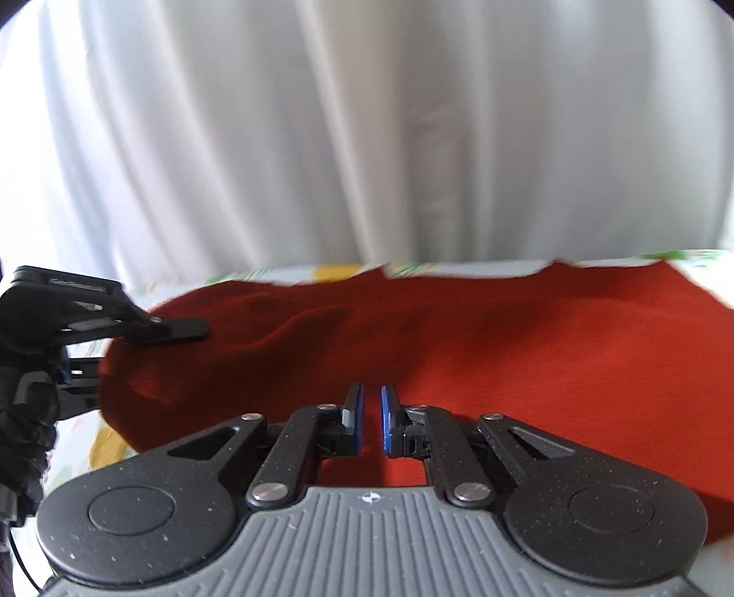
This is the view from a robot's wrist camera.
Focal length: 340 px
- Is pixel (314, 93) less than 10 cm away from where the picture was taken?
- no
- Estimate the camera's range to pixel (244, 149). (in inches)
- 13.5 in
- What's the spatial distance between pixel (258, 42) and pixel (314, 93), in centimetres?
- 9.2 cm
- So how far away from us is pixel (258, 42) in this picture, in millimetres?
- 258 mm
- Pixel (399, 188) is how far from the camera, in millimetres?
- 343 mm
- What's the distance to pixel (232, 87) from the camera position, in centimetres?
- 29.6 cm
